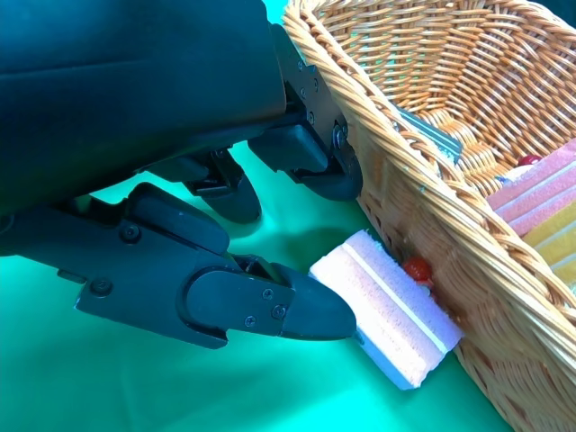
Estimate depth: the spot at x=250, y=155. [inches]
Around 9.3 inches.

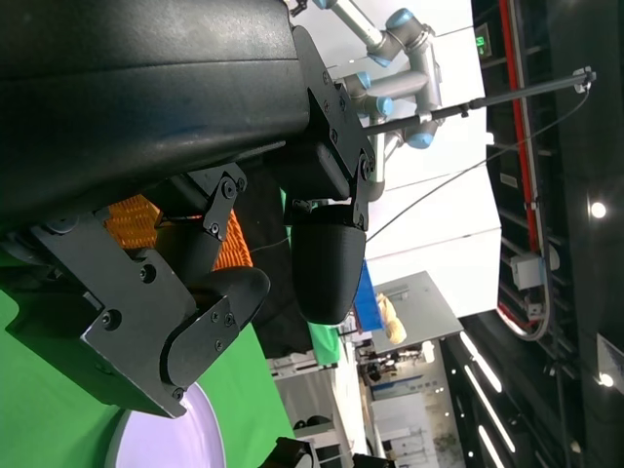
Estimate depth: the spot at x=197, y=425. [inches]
Around 17.6 inches.

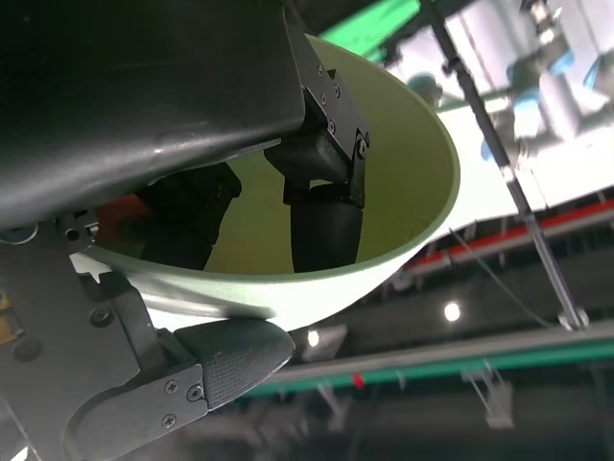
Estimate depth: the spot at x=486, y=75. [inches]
Around 65.7 inches.

